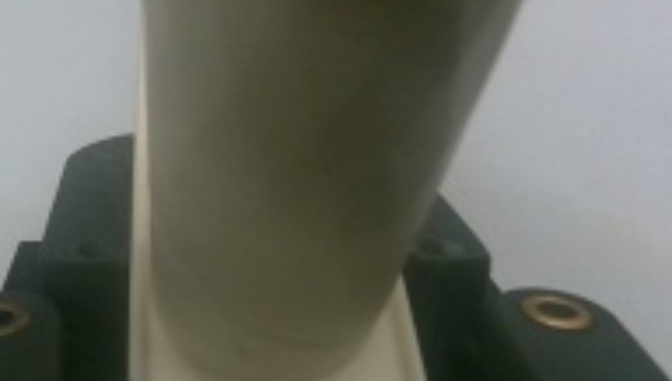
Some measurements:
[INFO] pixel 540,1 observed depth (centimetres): 28.1
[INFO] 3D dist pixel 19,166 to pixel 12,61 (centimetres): 5.0
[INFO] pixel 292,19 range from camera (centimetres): 5.1
